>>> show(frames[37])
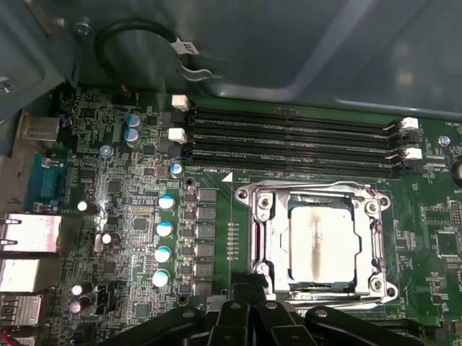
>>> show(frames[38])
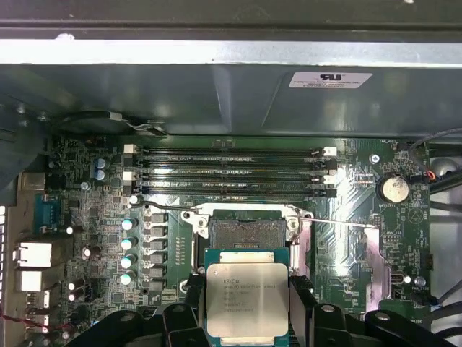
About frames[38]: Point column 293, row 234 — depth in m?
0.221 m
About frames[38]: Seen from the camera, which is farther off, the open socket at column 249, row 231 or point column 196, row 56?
The open socket at column 249, row 231
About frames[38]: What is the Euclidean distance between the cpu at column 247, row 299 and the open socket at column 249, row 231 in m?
0.080 m
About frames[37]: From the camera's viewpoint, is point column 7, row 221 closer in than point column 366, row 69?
Yep
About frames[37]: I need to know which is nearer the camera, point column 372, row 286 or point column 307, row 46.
Point column 307, row 46
